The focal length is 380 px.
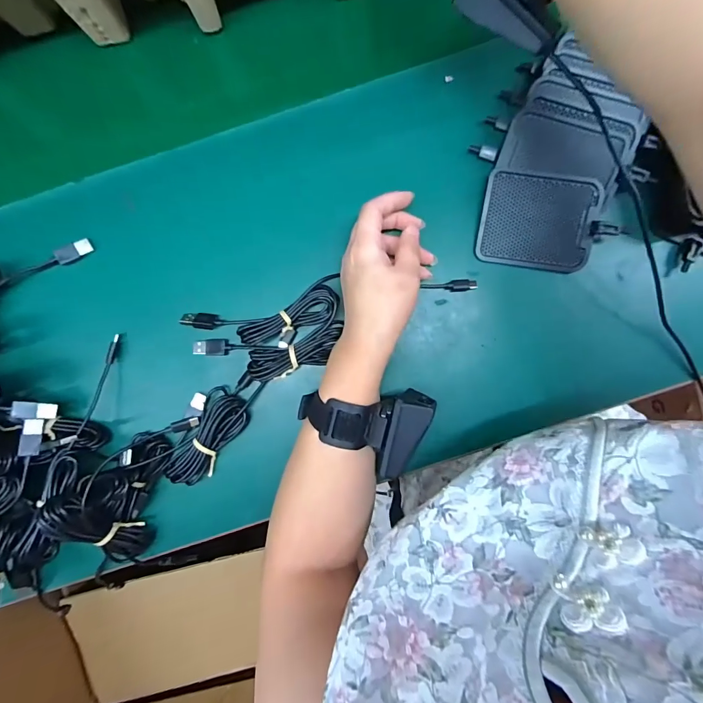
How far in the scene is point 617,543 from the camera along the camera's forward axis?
0.173 meters

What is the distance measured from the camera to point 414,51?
16.20 inches

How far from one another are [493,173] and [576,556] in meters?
0.291

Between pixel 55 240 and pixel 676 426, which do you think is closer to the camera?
pixel 676 426

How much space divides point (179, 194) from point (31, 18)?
182 mm

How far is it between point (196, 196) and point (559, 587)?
1.365ft

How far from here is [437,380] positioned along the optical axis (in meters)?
0.350

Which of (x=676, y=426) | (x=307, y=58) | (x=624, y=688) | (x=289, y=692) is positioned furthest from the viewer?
(x=307, y=58)

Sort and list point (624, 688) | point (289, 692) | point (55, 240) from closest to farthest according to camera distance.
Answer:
point (624, 688) < point (289, 692) < point (55, 240)

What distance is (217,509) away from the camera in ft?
1.232

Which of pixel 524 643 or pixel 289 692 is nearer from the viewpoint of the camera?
pixel 524 643

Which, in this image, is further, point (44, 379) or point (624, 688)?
point (44, 379)

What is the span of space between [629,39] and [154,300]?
1.312ft

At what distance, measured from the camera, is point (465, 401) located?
35.3 centimetres

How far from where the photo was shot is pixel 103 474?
317 mm

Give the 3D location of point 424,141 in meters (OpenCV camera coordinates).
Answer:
(0.070, -0.201, 0.364)

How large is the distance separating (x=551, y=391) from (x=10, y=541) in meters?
0.478

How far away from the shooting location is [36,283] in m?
0.348

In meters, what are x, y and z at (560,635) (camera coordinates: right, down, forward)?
(0.090, 0.122, 0.164)

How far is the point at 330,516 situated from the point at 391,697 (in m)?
0.114

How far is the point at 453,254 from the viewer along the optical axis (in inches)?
14.29

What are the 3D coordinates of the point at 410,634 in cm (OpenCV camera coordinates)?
(3.2, 15.4, 20.8)

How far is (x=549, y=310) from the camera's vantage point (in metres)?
0.350
